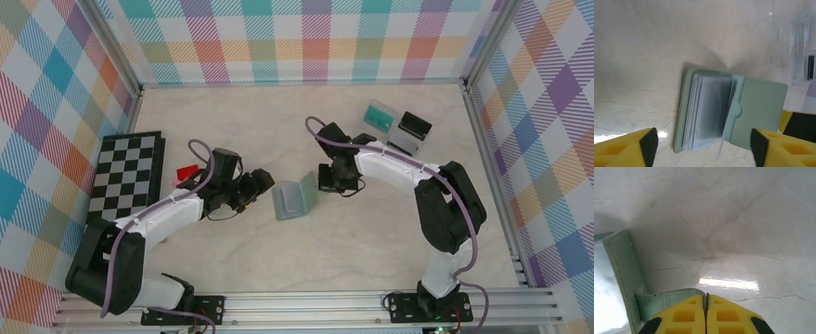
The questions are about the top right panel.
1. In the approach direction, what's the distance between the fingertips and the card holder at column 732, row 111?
0.086 m
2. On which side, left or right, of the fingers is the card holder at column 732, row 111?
right
